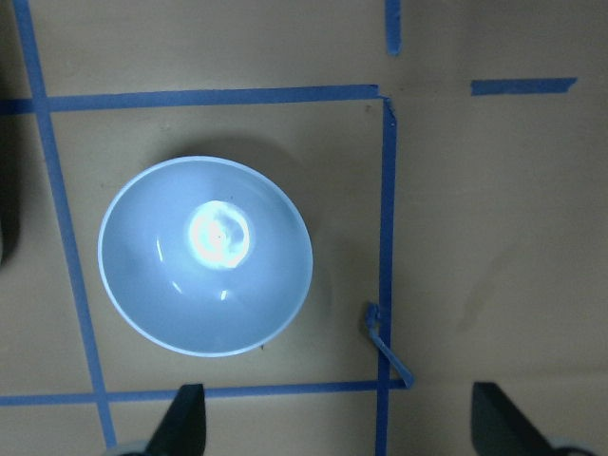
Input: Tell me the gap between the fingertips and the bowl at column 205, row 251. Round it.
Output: The straight-line distance between the gripper tips and the bowl is 20 centimetres.
